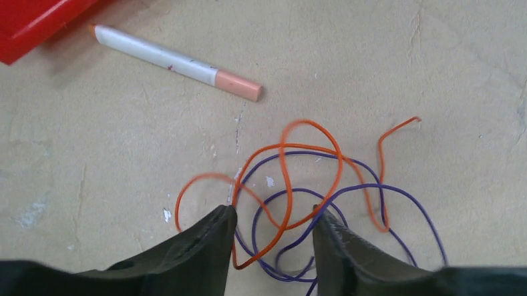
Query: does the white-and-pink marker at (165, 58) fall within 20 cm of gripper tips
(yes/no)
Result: yes
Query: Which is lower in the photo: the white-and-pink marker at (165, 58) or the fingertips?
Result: the fingertips
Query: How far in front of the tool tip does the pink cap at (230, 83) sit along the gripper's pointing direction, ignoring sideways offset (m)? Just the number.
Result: 0.087
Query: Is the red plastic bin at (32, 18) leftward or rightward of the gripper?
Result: left
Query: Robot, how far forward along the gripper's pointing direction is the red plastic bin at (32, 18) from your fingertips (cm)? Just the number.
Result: 9.2
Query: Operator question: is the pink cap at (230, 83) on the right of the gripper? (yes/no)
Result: no
